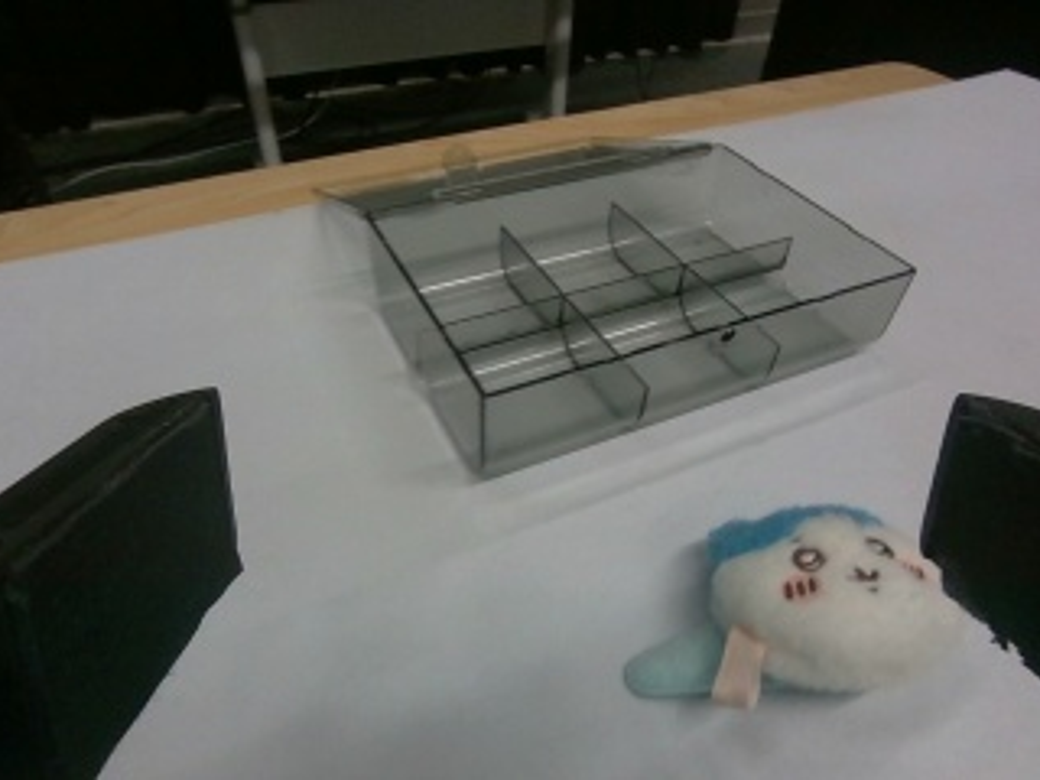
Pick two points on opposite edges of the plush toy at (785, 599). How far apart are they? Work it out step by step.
Physical size ≈ 4.7 cm
Opposite edges: (774, 514), (798, 688)
Size in the image = √((798 − 774)² + (688 − 514)²) = 176 px
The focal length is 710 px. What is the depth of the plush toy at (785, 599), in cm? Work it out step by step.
Distance from the camera = focal length × physical size ÷ size in the image = 710 × 4.7 ÷ 176 = 19.0 cm
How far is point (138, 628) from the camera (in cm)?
6.8
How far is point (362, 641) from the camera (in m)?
0.199
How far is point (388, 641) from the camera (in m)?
0.200
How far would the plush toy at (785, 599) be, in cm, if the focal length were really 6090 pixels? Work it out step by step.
Distance from the camera = focal length × physical size ÷ size in the image = 6090 × 4.7 ÷ 176 = 162.6 cm
